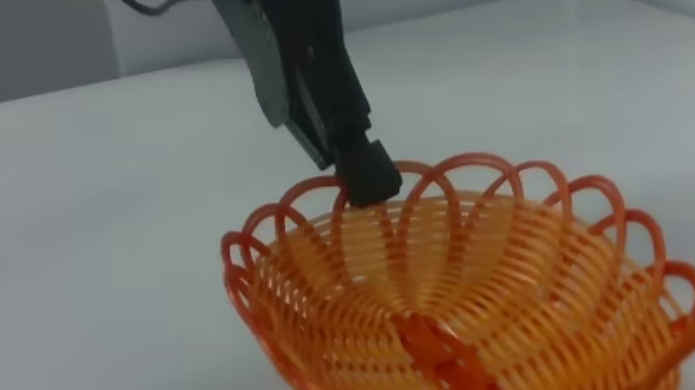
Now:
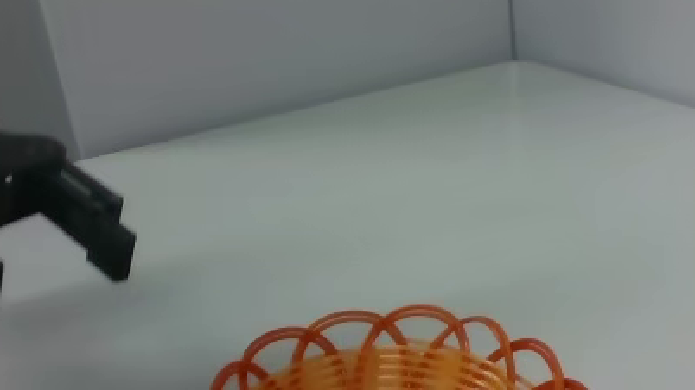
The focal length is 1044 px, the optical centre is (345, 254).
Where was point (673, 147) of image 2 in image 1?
out of view
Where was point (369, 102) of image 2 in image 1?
[423, 16]
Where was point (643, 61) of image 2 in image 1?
out of view
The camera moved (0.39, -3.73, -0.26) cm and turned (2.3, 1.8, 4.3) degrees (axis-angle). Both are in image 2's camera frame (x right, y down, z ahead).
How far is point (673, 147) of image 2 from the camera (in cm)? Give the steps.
Same point in image 1: out of view, so can't triangulate
Estimated depth ≈ 64.7 cm
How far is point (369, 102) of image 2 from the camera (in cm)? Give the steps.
Same point in image 1: (423, 16)
Lens distortion: small
Without the rotation = (423, 16) rotated by (-2.3, -1.8, -4.3) degrees = (373, 56)
Shift in y = 56 − 102 = -46 px
Pixels from centre = 56 − 254 = -198 px
Depth = (focal length × move down − pixels from centre × move ahead) / shift = (1044 × (-3.73) − (-198) × (-0.26)) / (-46) = (-3894.12 − 51.48) / (-46) = -3945.6 / (-46) = 85.8 cm
